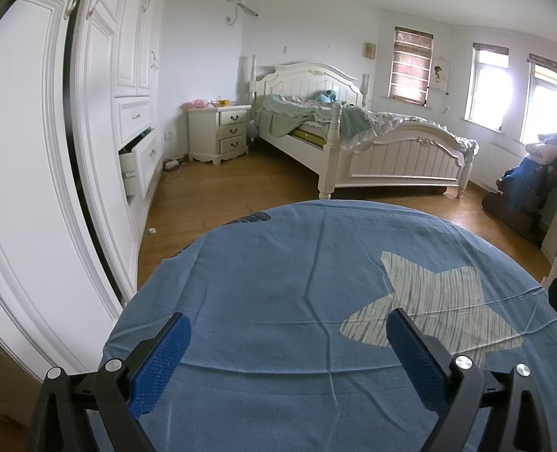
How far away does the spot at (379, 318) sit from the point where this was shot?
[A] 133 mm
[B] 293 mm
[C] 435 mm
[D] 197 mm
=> D
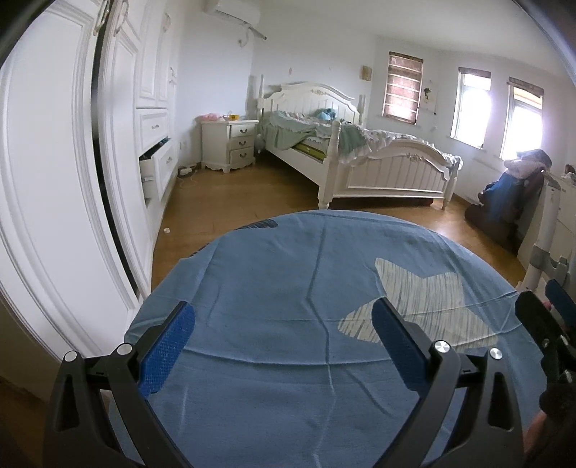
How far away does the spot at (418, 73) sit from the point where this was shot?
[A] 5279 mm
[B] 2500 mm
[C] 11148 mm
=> B
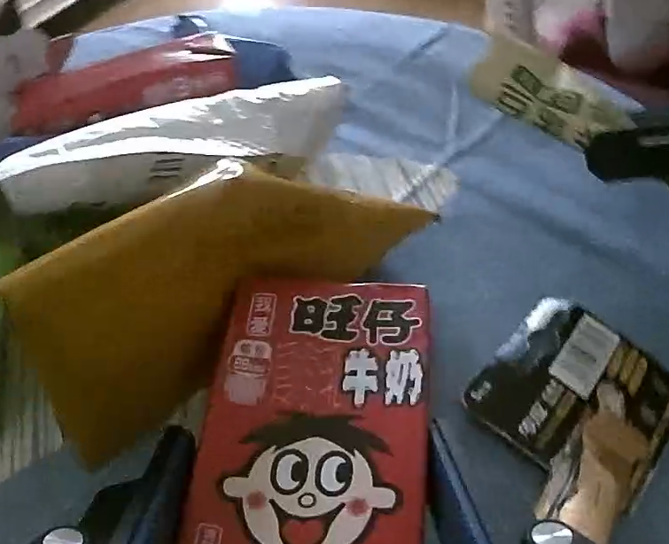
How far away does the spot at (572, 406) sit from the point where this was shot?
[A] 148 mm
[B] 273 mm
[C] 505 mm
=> A
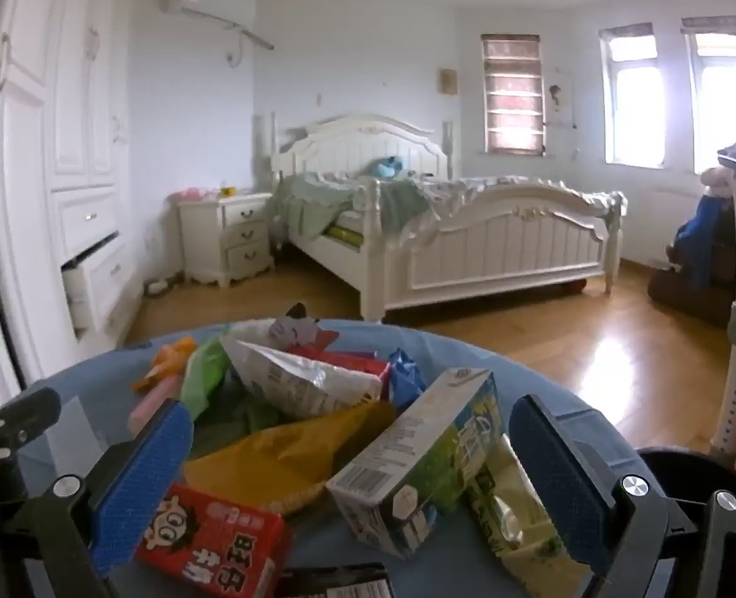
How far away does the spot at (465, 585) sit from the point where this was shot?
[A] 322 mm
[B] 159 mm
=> B
